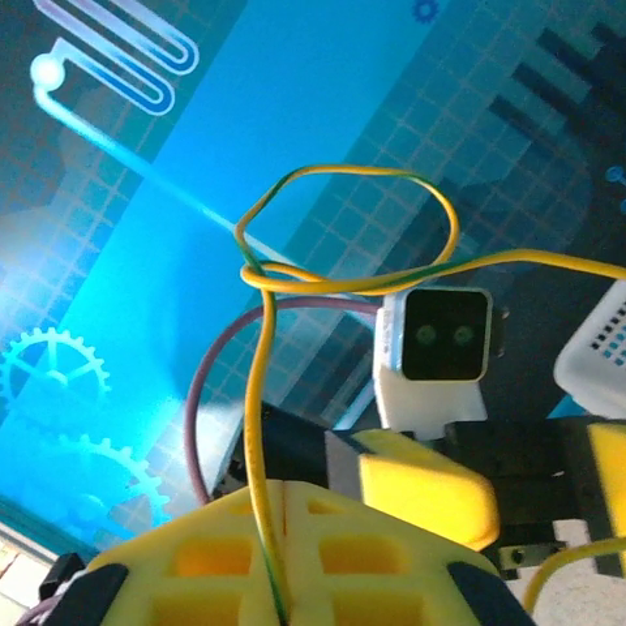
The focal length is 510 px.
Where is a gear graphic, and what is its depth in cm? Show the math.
Pixel: (63, 368)
Edge pixels: (34, 330), (63, 409)
Apparent size = sqrt((63 - 34)^2 + (409 - 330)^2) = 84 px
True size: about 11.3 cm
Depth = focal length * true size / apparent size = 510 * 11.3 / 84 = 68.6 cm
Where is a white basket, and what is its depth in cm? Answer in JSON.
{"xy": [625, 365], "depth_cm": 51.3}
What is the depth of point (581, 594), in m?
0.471
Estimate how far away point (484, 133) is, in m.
0.598
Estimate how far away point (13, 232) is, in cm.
64.1
